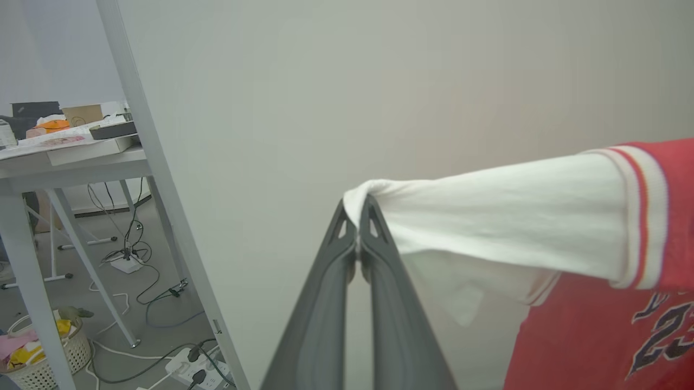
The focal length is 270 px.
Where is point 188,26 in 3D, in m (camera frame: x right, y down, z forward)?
(-0.174, -0.176, 0.284)

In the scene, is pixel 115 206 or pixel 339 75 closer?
pixel 339 75

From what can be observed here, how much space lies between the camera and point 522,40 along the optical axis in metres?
0.30

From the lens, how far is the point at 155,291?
1159 mm

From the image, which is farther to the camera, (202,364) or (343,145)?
(202,364)

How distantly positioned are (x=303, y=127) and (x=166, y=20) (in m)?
0.19

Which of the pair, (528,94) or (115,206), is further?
(115,206)

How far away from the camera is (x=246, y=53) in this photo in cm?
29.6

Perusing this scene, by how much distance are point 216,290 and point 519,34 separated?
0.54 metres

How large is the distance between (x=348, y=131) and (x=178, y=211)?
0.26 m

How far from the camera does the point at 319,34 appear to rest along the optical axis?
293 mm

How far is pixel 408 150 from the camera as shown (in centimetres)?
34.2

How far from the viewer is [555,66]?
0.31m

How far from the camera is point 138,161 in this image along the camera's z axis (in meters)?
0.40

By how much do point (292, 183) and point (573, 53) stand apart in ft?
1.26

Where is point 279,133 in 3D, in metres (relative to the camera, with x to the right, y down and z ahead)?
(-0.083, -0.065, 0.329)

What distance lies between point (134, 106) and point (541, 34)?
19.54 inches

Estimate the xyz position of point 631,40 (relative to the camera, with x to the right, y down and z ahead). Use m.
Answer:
(0.357, -0.182, 0.307)

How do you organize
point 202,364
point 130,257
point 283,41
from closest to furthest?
1. point 283,41
2. point 202,364
3. point 130,257

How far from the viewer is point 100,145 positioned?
0.36 meters

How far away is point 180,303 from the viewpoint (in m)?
1.08

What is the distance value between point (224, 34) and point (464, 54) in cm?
27.4

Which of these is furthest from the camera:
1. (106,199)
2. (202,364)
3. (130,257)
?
(106,199)
